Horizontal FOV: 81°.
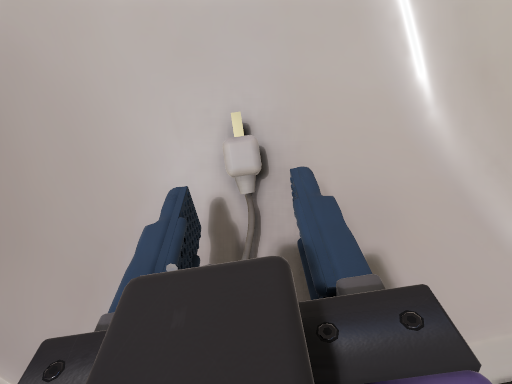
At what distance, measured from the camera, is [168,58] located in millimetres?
199

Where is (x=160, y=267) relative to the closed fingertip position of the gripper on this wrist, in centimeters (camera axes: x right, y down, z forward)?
(-2.6, 2.2, -5.4)

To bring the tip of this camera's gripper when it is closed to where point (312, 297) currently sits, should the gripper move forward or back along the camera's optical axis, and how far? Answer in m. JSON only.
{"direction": "back", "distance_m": 0.047}

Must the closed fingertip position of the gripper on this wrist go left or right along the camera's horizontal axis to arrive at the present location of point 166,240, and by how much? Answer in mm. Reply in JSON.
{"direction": "left", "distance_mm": 28}

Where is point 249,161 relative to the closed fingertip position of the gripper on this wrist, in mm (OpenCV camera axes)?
(3, -22, 20)

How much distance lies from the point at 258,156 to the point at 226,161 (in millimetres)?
19

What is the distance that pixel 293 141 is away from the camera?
206 millimetres

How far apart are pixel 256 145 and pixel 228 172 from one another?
0.92 inches

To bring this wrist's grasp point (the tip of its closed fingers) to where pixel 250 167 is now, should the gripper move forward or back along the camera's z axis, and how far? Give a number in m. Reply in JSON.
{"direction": "forward", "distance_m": 0.021}

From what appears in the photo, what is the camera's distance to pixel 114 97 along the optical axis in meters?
0.194

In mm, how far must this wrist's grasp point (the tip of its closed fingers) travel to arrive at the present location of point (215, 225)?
48

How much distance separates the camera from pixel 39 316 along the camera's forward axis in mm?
162

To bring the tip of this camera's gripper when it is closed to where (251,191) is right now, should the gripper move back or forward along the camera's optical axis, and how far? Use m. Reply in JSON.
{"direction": "forward", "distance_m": 0.031}

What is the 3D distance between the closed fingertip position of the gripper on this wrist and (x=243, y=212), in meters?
0.042

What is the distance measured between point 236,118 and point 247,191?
0.046m

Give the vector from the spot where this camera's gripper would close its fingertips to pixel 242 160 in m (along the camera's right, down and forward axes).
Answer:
(-0.001, -0.023, 0.020)

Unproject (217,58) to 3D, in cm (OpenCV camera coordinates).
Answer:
(-2.6, -9.0, 20.3)

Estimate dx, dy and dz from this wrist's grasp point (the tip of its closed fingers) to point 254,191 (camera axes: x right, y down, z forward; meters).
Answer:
(0.006, -0.004, 0.034)

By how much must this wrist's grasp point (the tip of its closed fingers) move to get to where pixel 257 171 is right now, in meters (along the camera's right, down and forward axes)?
(0.008, -0.016, 0.023)

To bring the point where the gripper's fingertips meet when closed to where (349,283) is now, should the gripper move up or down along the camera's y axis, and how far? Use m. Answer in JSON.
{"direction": "down", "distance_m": 0.021}
